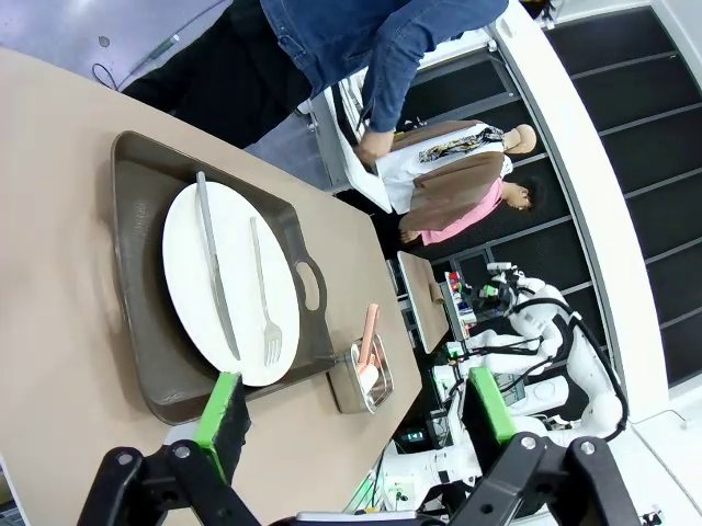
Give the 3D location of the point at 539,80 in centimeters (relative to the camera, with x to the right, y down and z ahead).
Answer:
(229.8, -229.1, 409.1)

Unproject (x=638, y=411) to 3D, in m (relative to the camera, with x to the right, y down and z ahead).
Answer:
(3.399, 1.678, 3.597)

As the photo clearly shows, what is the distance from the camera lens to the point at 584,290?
14.302ft

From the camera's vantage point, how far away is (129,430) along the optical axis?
0.905ft

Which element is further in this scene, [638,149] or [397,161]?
[638,149]

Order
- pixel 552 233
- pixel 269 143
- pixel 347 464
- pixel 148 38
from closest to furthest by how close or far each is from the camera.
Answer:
1. pixel 347 464
2. pixel 148 38
3. pixel 269 143
4. pixel 552 233

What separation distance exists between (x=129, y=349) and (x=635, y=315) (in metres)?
4.888

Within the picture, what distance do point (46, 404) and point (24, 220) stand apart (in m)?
0.141

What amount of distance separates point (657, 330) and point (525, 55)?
3.671 meters

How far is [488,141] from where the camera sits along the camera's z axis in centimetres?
201.7

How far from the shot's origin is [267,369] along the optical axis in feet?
1.496

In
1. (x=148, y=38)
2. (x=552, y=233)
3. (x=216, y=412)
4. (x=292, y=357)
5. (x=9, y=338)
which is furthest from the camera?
(x=552, y=233)

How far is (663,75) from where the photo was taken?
11.215 ft

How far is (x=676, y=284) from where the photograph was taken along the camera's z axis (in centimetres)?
348.5

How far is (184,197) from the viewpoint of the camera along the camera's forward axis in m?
0.411

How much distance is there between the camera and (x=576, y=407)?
4251 mm

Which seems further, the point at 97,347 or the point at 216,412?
the point at 97,347

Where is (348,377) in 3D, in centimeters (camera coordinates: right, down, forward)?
(-0.3, 17.6, 62.9)

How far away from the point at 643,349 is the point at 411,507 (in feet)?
13.623

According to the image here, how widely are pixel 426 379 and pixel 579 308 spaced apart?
3302 millimetres

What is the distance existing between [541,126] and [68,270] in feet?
16.683

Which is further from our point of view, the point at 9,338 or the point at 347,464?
the point at 347,464

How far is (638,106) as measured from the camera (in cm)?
360.6
